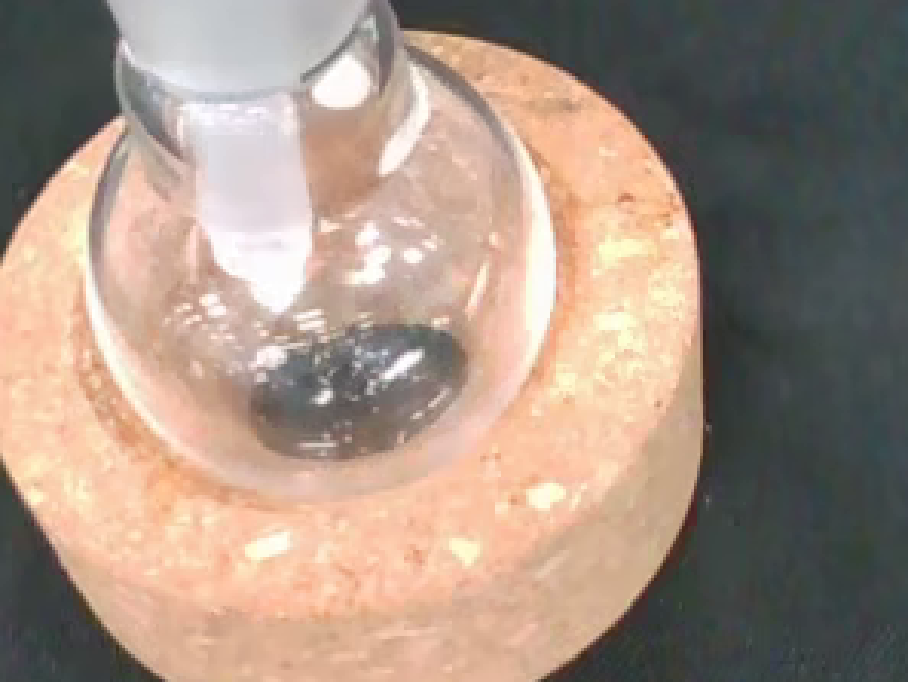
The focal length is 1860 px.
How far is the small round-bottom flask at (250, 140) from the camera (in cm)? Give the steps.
Actual span ≈ 3.8 cm
Edge pixels: (104, 169), (474, 98)
Span in pixels = √((474 - 104)² + (169 - 98)²) = 377 px
Depth = focal length · actual span / span in pixels = 1860 · 3.8 / 377 = 18.7 cm
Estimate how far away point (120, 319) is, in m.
0.189
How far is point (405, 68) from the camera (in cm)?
17.9
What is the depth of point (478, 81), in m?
0.213
